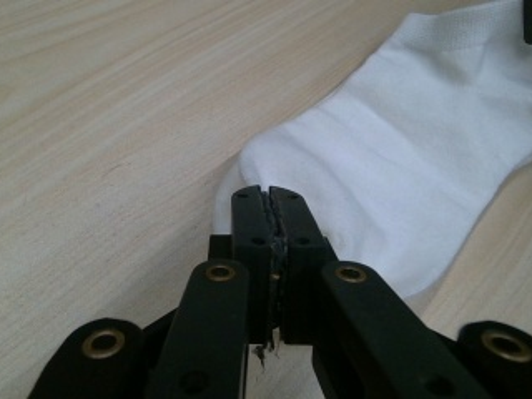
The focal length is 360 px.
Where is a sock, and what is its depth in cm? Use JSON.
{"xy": [396, 157], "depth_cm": 15.4}
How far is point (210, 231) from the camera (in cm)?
13.3
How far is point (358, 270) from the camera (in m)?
0.071
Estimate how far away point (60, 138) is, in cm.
14.3
